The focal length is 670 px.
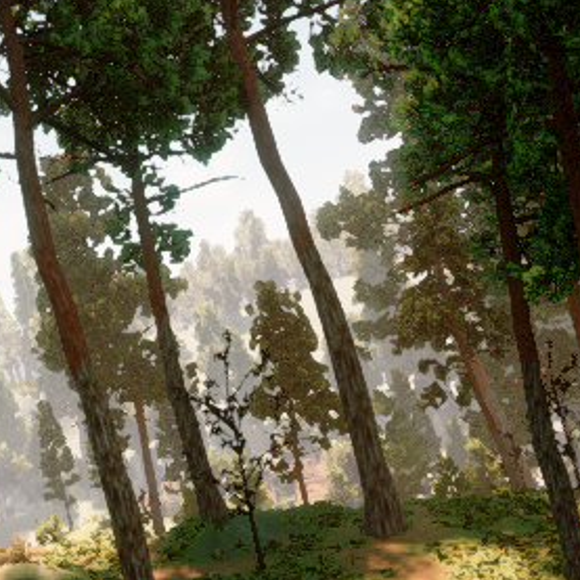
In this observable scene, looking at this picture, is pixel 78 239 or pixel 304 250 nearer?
pixel 304 250

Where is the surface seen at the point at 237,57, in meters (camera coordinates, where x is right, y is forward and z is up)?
(-2.22, 25.68, 9.16)

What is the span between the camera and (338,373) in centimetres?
2565

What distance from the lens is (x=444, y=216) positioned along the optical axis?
51966 millimetres

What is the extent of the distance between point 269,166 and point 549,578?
16.1m

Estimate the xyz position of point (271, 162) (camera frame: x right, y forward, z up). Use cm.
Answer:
(-95, 2621, 508)

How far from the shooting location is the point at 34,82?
20.3 m

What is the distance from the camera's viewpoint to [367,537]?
25.1 m

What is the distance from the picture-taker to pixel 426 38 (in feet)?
41.8

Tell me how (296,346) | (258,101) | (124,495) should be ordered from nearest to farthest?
(124,495)
(258,101)
(296,346)

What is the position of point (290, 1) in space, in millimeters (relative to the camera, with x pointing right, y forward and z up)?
(-214, 29058, 12760)

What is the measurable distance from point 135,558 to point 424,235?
1664 inches

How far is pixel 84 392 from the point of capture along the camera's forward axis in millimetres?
16107

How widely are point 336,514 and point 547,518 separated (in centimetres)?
738

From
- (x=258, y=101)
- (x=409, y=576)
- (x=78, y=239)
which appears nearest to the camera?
(x=409, y=576)

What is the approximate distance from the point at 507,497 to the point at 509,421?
48.4 meters

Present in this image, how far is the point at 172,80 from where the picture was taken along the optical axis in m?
19.3

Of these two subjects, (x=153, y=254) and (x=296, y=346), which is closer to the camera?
(x=153, y=254)

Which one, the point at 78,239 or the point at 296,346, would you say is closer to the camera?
the point at 296,346

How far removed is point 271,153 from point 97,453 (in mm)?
14430

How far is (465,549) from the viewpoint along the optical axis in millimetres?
23379

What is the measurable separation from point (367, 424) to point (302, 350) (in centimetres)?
2906

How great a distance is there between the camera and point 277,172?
1030 inches
